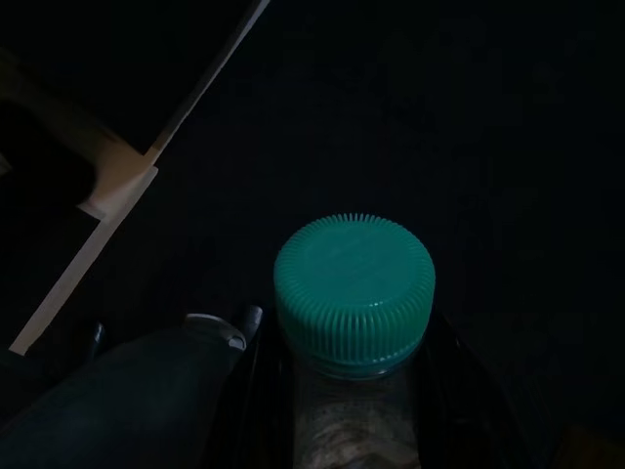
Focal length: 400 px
Estimate how far from the lens the point at (428, 305) is. (in inches)
Answer:
2.9 in
For this image, is the camera closer to the point at (36, 334) or not, when compared with the ribbed green cap at pixel (354, 290)?
Answer:
nope
Determine the distance from the point at (288, 169) to the ribbed green cap at pixel (354, 290). (in inches)
Answer:
21.7 in
How far apart are the point at (428, 305) and the point at (36, 334) in real space, point to point (inches)?
Answer:
26.6 in
What is the distance between the camera and the point at (319, 142) (inches)?
Answer:
24.1 in
